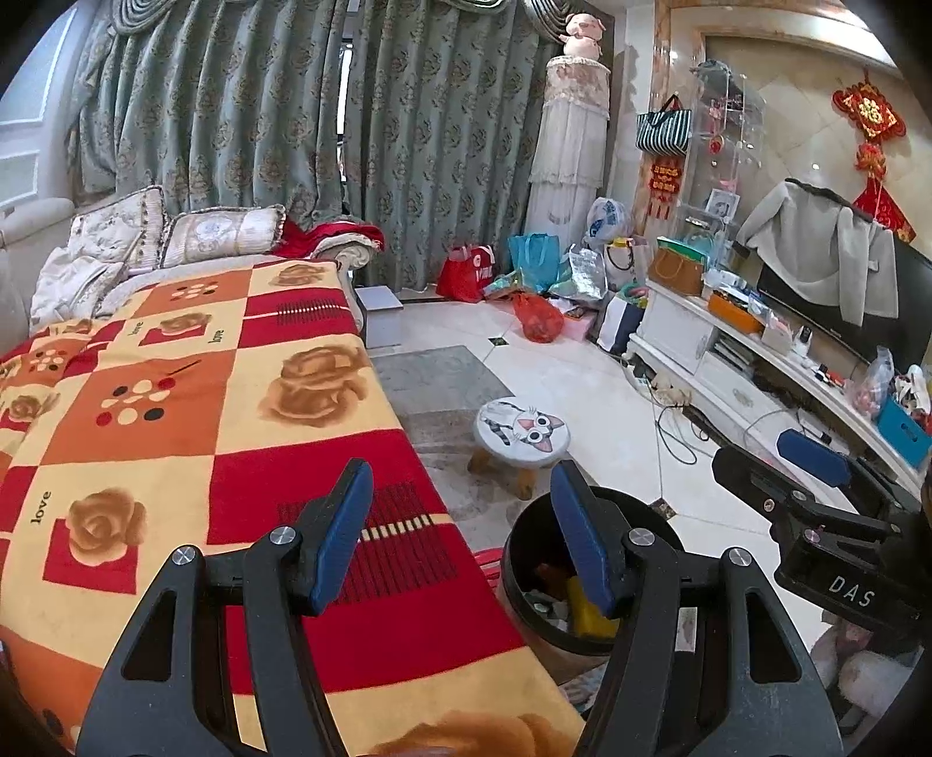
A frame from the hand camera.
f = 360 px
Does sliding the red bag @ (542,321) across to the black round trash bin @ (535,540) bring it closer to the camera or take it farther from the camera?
Closer
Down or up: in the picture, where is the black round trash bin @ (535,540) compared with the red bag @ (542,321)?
Down
